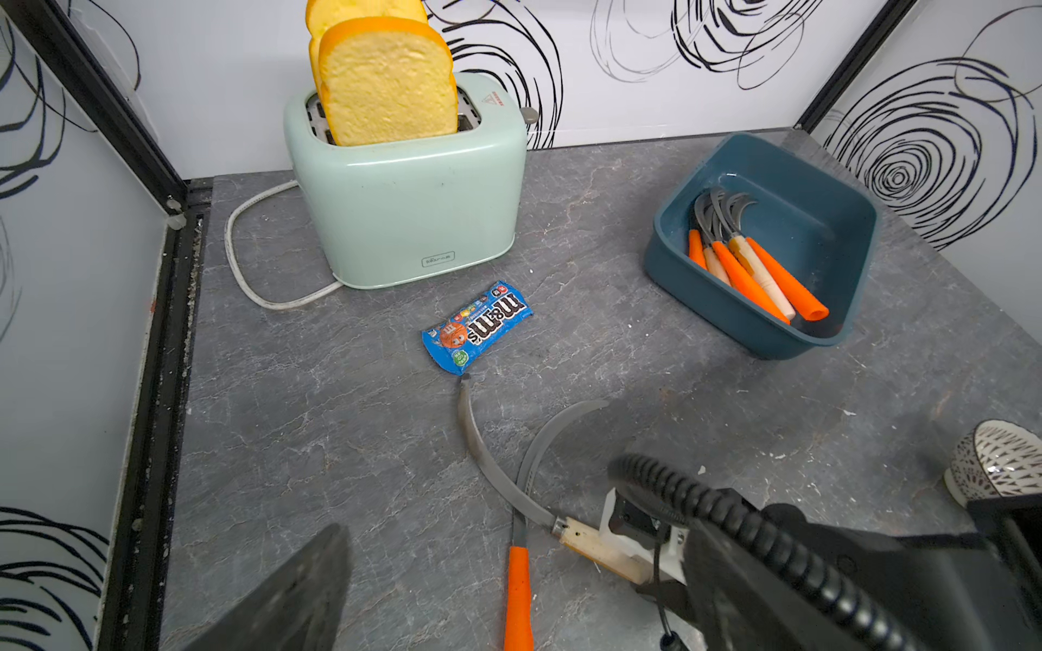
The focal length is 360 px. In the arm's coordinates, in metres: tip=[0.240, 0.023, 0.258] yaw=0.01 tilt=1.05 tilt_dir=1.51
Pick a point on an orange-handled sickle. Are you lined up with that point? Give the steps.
Orange-handled sickle: pixel (515, 608)
Going straight down, the gripper lands at: (478, 567)
Gap right in the image ~ 0.031 m
Gap up in the image ~ -0.026 m
Image right, in the arm's axes = (cos(yaw), sin(yaw)) = (cos(0.01), sin(0.01)) = (1.000, 0.010)
Image up, in the arm's axes = (-sin(yaw), cos(yaw)) = (-0.010, 1.000)
Move = gap right * image right + gap up * image up = 0.031 * (1.000, 0.010) + (-0.026) * (-0.010, 1.000) = (0.031, -0.026) m
Goal = tip + move = (0.240, 0.023) + (0.031, -0.026) = (0.271, -0.003) m
Distance to move = sqrt(0.031**2 + (-0.026)**2) = 0.040 m
Lined up (within 0.02 m)? 0.040 >= 0.02, so no
